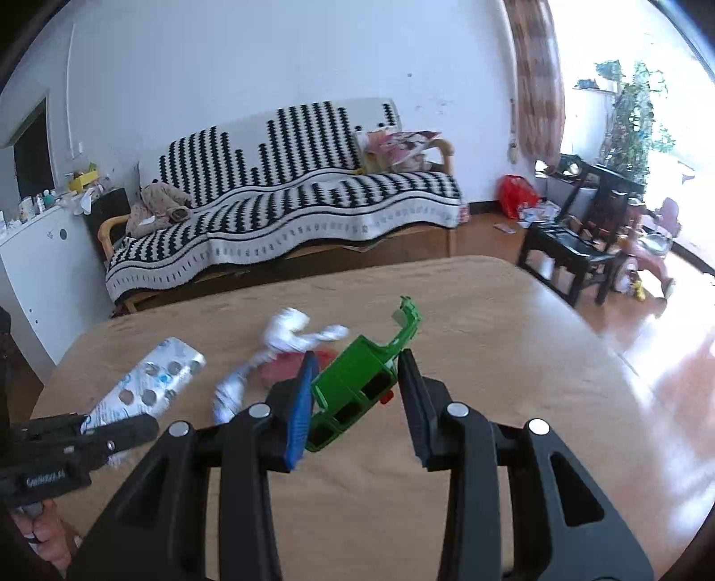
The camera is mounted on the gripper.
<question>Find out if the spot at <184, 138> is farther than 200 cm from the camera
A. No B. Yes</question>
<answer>A.</answer>
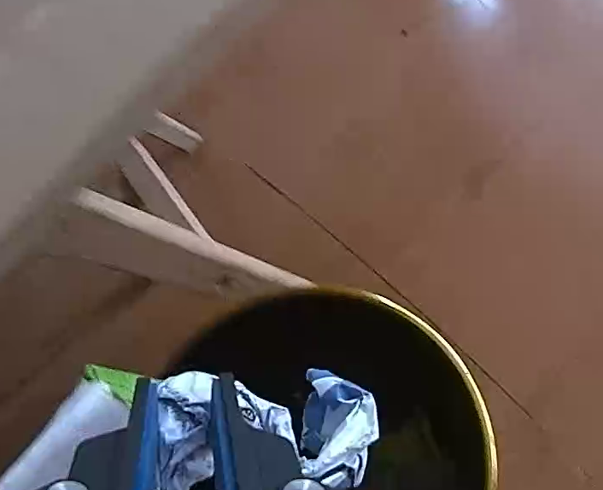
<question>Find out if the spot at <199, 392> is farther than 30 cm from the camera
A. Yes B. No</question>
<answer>B.</answer>
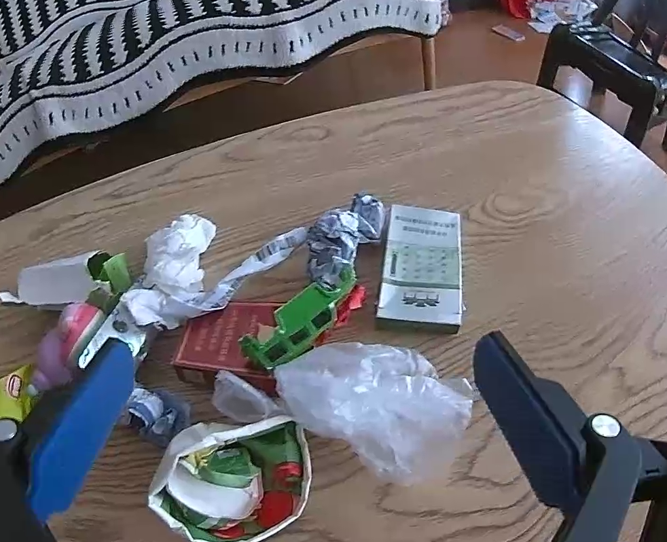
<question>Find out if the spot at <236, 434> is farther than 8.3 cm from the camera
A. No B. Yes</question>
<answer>B.</answer>
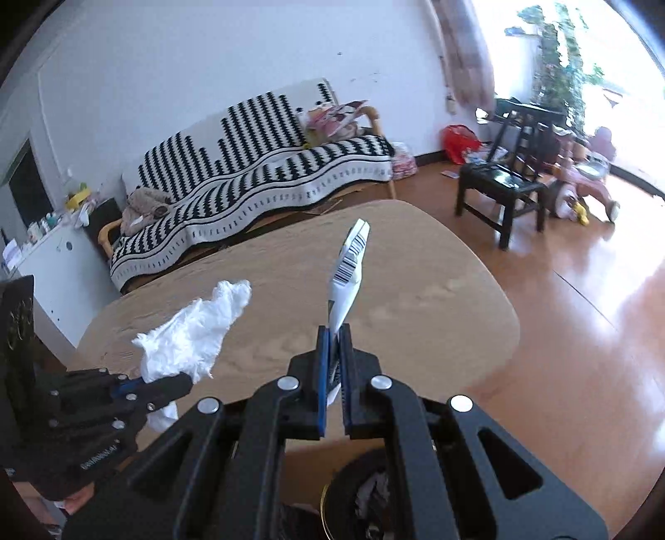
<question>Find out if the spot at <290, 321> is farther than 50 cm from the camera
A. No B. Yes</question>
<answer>A.</answer>
